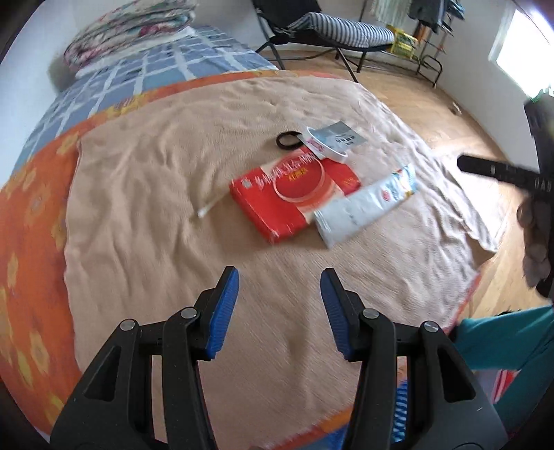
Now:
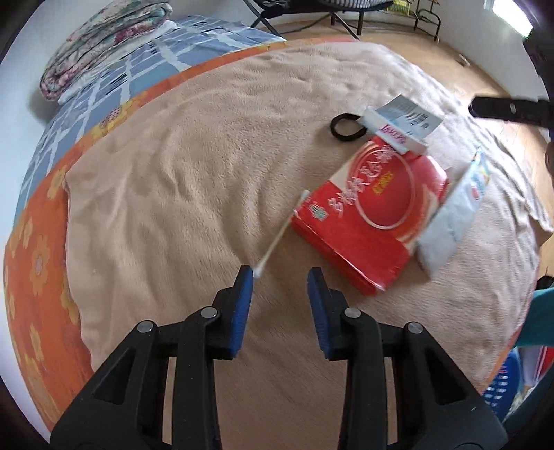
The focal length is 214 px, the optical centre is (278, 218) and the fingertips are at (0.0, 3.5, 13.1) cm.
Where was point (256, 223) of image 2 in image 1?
[209, 187]
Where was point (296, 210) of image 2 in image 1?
[233, 181]
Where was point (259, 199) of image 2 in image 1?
[215, 174]
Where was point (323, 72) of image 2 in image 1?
[290, 100]
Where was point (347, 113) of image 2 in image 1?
[293, 131]
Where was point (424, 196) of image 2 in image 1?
[330, 188]
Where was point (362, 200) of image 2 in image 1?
[277, 182]
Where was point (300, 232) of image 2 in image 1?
[233, 195]
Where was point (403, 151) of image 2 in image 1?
[321, 157]
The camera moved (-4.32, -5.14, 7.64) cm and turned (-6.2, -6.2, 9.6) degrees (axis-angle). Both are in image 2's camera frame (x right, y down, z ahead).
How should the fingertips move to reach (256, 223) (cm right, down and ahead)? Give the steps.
Same point in image 1: (209, 187)
Lens distortion: small
Corrected for the turn = (209, 187) rotated by (6.2, 6.2, -9.6) degrees = (227, 174)
Shift in y = 174 − 223 = -49 px
Pixels from centre = 174 − 218 = -44 px
Depth = (focal length × move down − pixels from centre × move ahead) / shift = (214 × (-5.14) − (-44) × 7.64) / (-49) = (-1099.96 − (-336.16)) / (-49) = -763.8 / (-49) = 15.6 cm
Right of the camera = (x − centre x) × depth / focal length = (256 − 278) × 15.6 / 214 = -1.6 cm
Down from the camera = (y − centre y) × depth / focal length = (223 − 218) × 15.6 / 214 = 0.4 cm
From the fingertips = (right, down, depth) − fingertips = (-1.6, 0.4, 15.6) − (0.0, 3.5, 13.1) = (-1.6, -3.1, 2.5) cm
Would the fingertips close on that exact spot? no
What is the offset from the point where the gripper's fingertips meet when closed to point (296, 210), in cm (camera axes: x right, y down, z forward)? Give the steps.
Same point in image 1: (233, 181)
Lens distortion: small
Corrected for the turn = (233, 181) rotated by (6.2, 6.2, -9.6) degrees = (248, 164)
Shift in x = 248 − 296 = -48 px
Pixels from centre = 248 − 278 = -30 px
Depth = (focal length × move right − pixels from centre × move ahead) / shift = (214 × (-4.32) − (-30) × 7.64) / (-48) = (-924.48 − (-229.2)) / (-48) = -695.28 / (-48) = 14.5 cm
Right of the camera = (x − centre x) × depth / focal length = (296 − 278) × 14.5 / 214 = 1.2 cm
Down from the camera = (y − centre y) × depth / focal length = (210 − 218) × 14.5 / 214 = -0.5 cm
From the fingertips = (right, down, depth) − fingertips = (1.2, -0.5, 14.5) − (0.0, 3.5, 13.1) = (1.2, -4.0, 1.4) cm
Would the fingertips close on that exact spot? no
